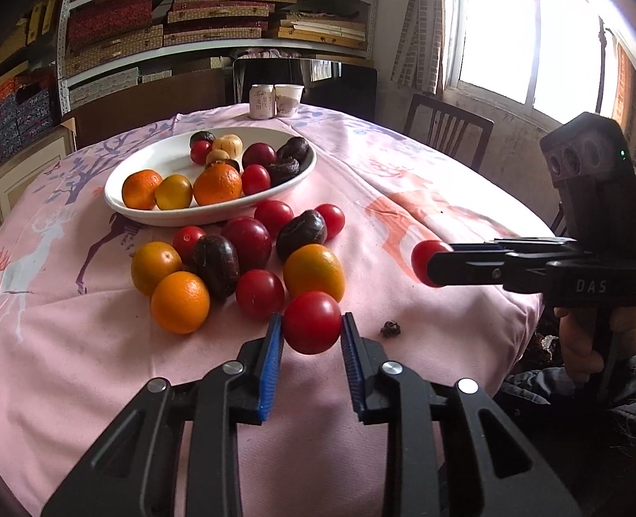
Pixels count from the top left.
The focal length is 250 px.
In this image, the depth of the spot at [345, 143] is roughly forty-two centimetres.
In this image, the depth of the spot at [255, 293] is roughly fourteen centimetres.
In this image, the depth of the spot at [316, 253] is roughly fifteen centimetres.
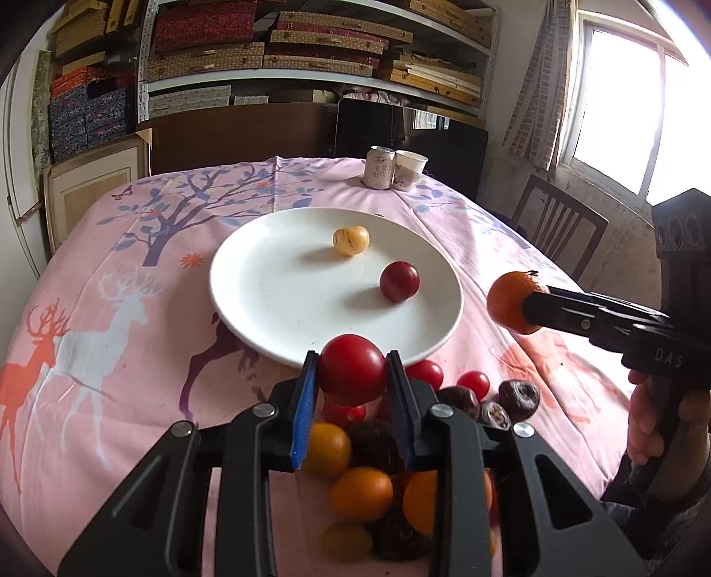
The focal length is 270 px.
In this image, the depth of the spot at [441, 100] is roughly one hundred twenty-three centimetres.
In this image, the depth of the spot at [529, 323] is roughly thirteen centimetres.
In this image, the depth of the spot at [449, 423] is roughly seven centimetres.
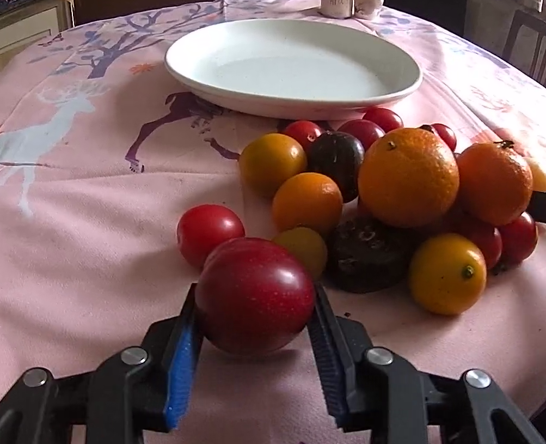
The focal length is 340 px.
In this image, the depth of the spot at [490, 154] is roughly thirteen centimetres.
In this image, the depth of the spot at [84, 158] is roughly twenty-three centimetres.
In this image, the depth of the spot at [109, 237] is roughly seventeen centimetres.
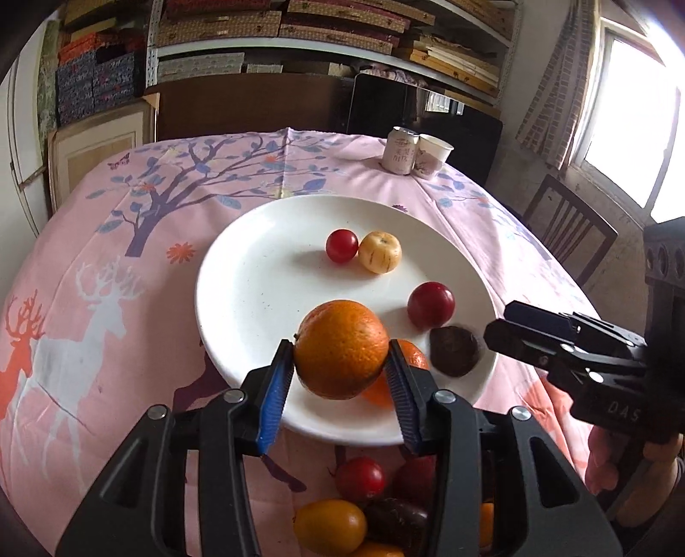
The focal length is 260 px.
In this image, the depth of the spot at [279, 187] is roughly thirty-seven centimetres.
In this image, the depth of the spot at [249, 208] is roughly thirty-one centimetres.
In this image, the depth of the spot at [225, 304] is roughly eighteen centimetres.
